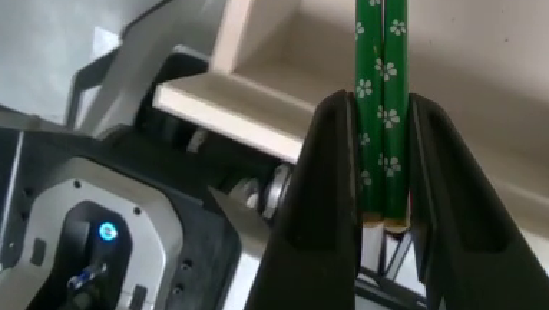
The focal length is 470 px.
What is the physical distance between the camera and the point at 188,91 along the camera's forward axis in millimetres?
366

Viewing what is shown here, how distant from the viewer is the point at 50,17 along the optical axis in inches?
42.81

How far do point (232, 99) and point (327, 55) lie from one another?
0.160 m

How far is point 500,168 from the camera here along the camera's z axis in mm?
383

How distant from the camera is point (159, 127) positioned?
0.761m

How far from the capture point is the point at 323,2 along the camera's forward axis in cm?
47.8

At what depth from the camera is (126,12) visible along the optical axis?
102.0 cm

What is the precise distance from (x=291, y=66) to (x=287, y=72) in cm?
3.3

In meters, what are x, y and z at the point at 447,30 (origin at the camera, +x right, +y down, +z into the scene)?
(0.173, -0.124, 0.444)

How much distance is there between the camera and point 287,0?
43.8cm

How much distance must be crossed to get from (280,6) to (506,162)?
0.833 ft

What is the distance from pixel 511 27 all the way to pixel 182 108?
0.317 m

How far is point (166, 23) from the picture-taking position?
2.248 ft

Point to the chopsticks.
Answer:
[379, 36]

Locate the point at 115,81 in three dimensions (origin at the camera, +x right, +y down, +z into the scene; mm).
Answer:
(-241, -115, 757)
